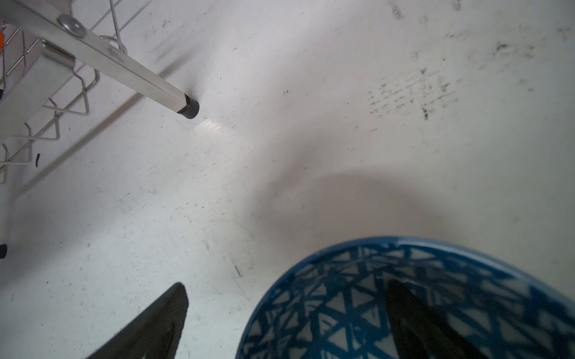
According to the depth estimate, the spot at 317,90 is 13.7 centimetres from the camera.
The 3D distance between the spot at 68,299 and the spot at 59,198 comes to 10.1 centimetres.
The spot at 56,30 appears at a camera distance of 9.3 centimetres.
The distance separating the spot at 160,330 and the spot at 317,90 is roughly 14.3 centimetres.
